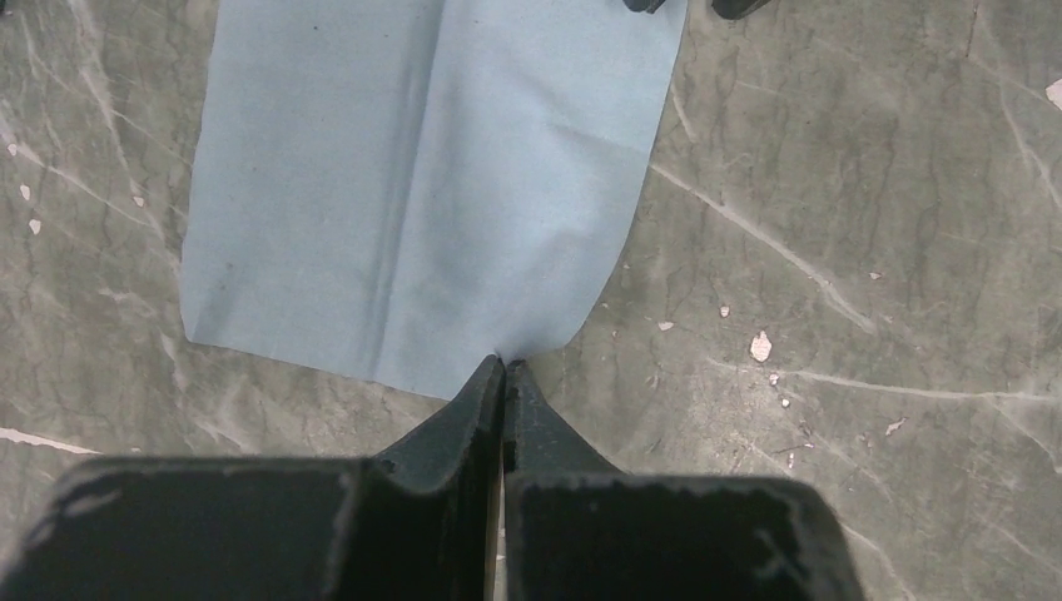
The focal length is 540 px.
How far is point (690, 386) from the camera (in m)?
0.162
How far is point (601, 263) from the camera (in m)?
0.159
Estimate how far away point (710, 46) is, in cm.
15.2
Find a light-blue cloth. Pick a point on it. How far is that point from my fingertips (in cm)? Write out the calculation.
Where the fingertips would meet: at (507, 367), depth ≈ 14.9 cm
Light-blue cloth: at (430, 128), depth ≈ 15.8 cm
Ahead = object depth − fingertip depth = 15.8 − 14.9 = 0.9 cm
Right of the fingertips ≈ -2.3 cm
Down from the fingertips ≈ -6.9 cm
Distance = √(ahead² + right² + down²) = √(0.9² + (-2.3)² + (-6.9)²) = 7.3 cm
